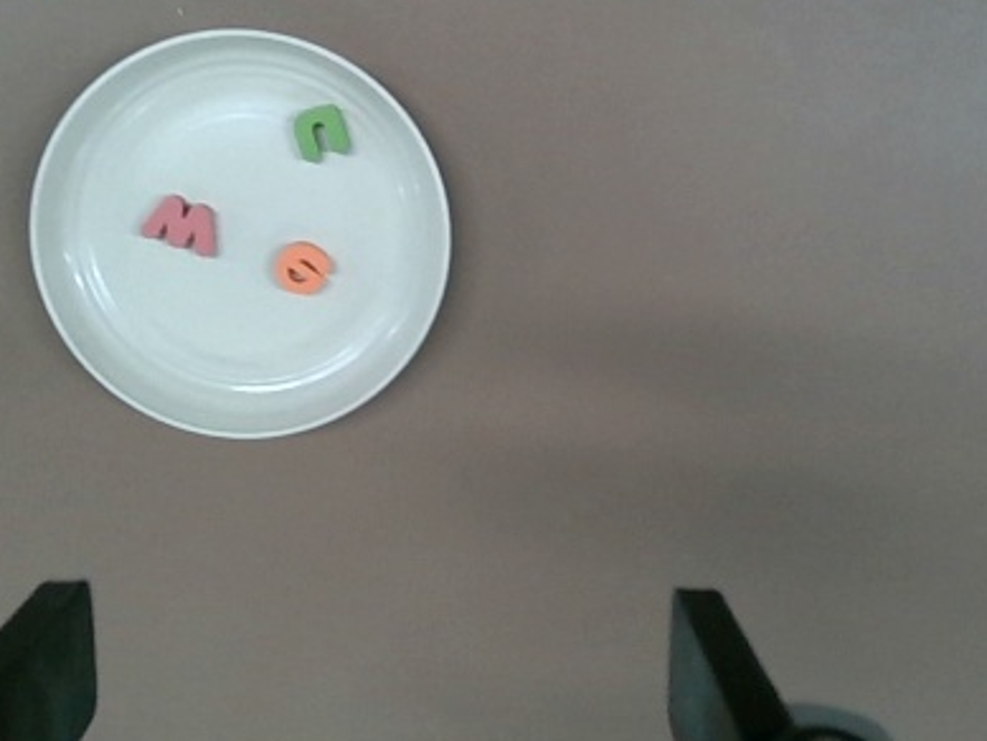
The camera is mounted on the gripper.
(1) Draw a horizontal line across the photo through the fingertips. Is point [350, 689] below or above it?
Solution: Point [350, 689] appears below the fingertips in the photo.
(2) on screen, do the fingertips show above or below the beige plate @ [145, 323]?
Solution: The fingertips appear below the beige plate @ [145, 323] in the image.
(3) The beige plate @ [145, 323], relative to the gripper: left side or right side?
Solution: Looks like left.
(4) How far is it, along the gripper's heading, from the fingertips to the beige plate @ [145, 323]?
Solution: About 33.0 centimeters along the axis.
